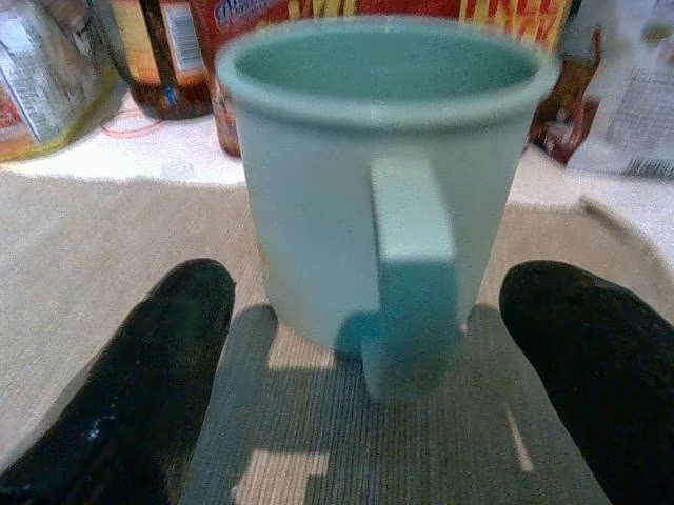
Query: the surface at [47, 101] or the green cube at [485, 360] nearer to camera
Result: No green cube in this image
Query: what depth is the surface at [235, 59] at
Result: About 0.104 meters
Query: Depth reading at the surface at [204, 25]?
Result: About 0.188 meters
